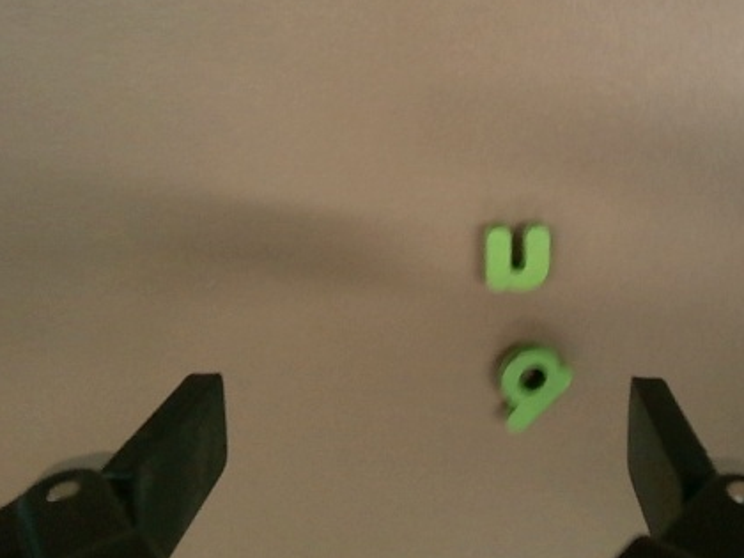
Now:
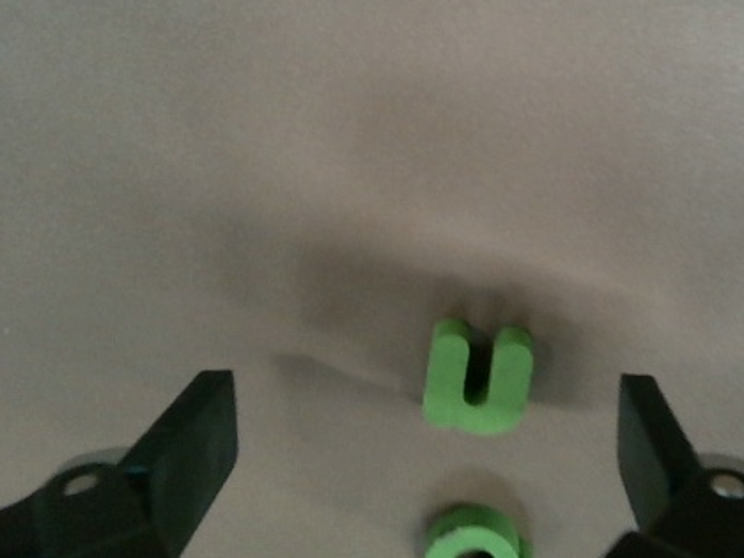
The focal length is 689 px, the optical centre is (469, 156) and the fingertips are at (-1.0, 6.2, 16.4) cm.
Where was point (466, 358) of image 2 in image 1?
[510, 241]
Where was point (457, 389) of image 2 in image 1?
[507, 262]
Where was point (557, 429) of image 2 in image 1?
[570, 283]
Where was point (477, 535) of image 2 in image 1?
[531, 358]
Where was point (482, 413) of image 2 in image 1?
[524, 276]
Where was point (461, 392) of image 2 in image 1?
[509, 263]
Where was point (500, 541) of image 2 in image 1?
[546, 358]
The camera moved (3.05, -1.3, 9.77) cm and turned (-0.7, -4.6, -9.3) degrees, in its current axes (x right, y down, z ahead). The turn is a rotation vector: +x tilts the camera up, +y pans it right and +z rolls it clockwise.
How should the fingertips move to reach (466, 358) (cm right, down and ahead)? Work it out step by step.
In image 1: (510, 241)
Lens distortion: small
Without the rotation = (510, 241) rotated by (0.7, 4.6, 9.3) degrees = (552, 243)
Shift in y = 243 − 358 = -115 px
Pixels from centre = 243 − 156 = 87 px
Depth = (focal length × move down − pixels from centre × move ahead) ÷ shift = (689 × (-1.3) − 87 × 9.77) ÷ (-115) = (-895.7 − 849.99) ÷ (-115) = -1745.69 ÷ (-115) = 15.2 cm
Right of the camera = (x − centre x) × depth ÷ focal length = (466 − 469) × 15.2 ÷ 689 = -0.1 cm
Down from the camera = (y − centre y) × depth ÷ focal length = (358 − 156) × 15.2 ÷ 689 = 4.5 cm
From the fingertips = (right, down, depth) − fingertips = (-0.1, 4.5, 15.2) − (-1.0, 6.2, 16.4) = (0.9, -1.7, -1.2) cm
Is that point where the fingertips would close? no
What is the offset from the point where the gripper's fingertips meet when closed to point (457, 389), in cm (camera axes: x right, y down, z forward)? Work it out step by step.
In image 1: (507, 262)
Lens distortion: small
Without the rotation = (507, 262) rotated by (0.7, 4.6, 9.3) degrees = (545, 263)
Shift in y = 263 − 389 = -126 px
Pixels from centre = 263 − 156 = 107 px
Depth = (focal length × move down − pixels from centre × move ahead) ÷ shift = (689 × (-1.3) − 107 × 9.77) ÷ (-126) = (-895.7 − 1045.39) ÷ (-126) = -1941.09 ÷ (-126) = 15.4 cm
Right of the camera = (x − centre x) × depth ÷ focal length = (457 − 469) × 15.4 ÷ 689 = -0.3 cm
Down from the camera = (y − centre y) × depth ÷ focal length = (389 − 156) × 15.4 ÷ 689 = 5.2 cm
From the fingertips = (right, down, depth) − fingertips = (-0.3, 5.2, 15.4) − (-1.0, 6.2, 16.4) = (0.7, -1.0, -1.0) cm
Is that point where the fingertips would close? maybe
